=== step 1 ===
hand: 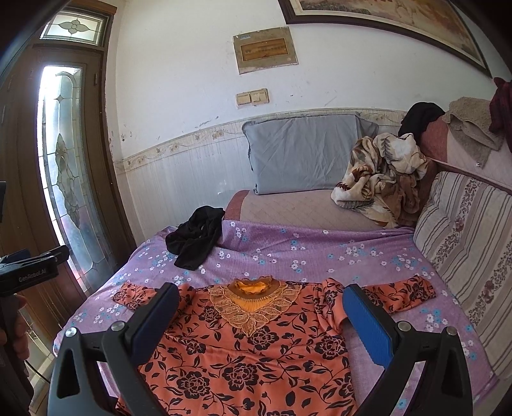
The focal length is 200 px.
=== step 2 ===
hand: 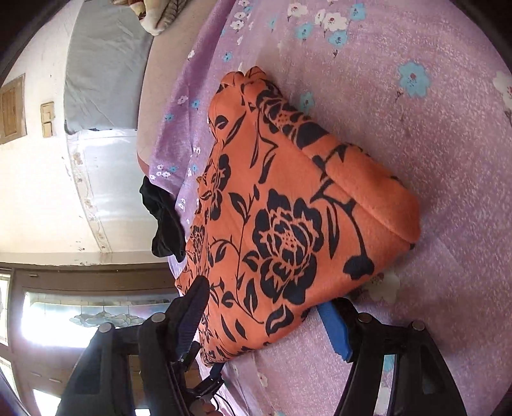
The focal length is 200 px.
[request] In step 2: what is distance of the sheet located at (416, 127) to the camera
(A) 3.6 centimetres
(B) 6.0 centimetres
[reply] B
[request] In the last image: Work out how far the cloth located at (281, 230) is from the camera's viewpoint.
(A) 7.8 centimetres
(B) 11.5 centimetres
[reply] B
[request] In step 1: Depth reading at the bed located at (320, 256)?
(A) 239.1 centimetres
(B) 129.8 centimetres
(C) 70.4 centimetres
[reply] C
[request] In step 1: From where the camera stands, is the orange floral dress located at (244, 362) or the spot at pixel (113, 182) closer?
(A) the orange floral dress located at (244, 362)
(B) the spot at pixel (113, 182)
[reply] A
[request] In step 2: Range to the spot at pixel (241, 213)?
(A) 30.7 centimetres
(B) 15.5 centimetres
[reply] B
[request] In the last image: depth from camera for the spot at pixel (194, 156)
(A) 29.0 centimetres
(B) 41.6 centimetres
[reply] B
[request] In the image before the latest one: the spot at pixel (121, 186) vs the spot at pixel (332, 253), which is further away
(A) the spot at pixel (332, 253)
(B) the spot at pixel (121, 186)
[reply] B
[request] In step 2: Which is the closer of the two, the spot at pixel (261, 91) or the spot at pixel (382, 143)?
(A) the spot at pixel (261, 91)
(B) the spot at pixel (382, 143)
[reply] B
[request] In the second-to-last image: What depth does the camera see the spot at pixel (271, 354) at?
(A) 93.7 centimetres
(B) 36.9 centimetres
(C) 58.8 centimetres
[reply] B
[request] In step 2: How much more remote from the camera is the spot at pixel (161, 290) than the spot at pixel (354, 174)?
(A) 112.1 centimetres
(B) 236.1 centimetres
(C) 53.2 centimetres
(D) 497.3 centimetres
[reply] A
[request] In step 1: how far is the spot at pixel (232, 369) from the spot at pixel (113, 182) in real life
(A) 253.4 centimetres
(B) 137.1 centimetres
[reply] B
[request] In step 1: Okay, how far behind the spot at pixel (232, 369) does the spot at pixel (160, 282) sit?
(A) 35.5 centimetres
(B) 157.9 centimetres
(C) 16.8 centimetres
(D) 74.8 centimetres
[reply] A
